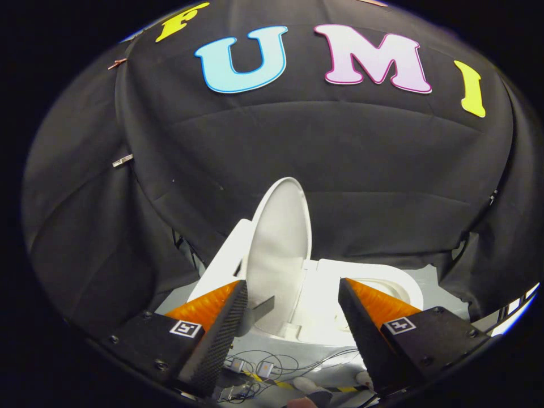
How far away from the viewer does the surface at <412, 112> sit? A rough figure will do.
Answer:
Approx. 397 mm
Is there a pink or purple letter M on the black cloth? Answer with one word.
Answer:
Yes
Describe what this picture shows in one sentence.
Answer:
A fisheye view past two black and orange gripper fingers shows a white toilet-like object with an upright oval lid, in front of a black cloth with colourful letters on it.
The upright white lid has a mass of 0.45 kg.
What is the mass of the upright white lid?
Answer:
0.45 kg
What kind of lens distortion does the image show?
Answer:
Fisheye, with dark rounded edges
